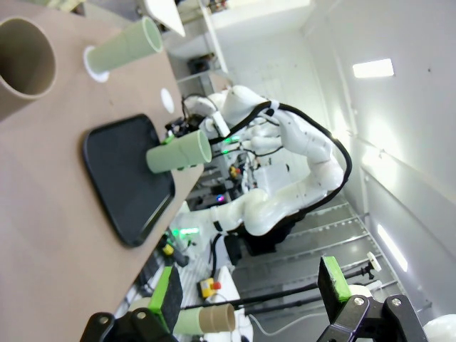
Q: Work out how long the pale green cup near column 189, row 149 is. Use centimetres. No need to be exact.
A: The length of the pale green cup near column 189, row 149 is about 18 cm.
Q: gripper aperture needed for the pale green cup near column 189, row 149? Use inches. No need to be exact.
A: Edge to edge, the pale green cup near column 189, row 149 spans 3 in.
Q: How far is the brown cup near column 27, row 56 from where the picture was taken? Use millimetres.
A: The distance between the lens and the brown cup near column 27, row 56 is 192 mm.
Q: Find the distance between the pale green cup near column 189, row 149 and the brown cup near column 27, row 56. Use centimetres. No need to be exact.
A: Taking depth into account, the pale green cup near column 189, row 149 and the brown cup near column 27, row 56 are 47 cm apart.
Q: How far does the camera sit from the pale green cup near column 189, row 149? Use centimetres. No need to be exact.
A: The camera is separated from the pale green cup near column 189, row 149 by 65 cm.
